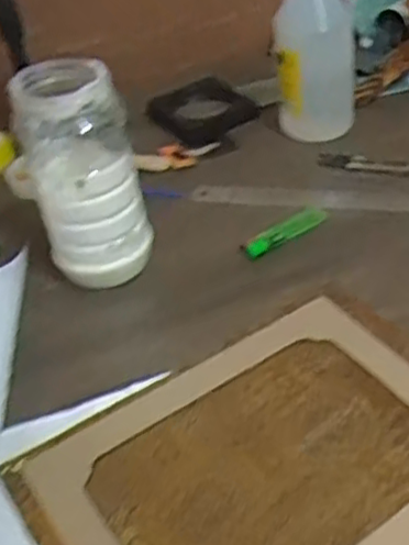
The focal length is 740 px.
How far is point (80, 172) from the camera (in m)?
0.539
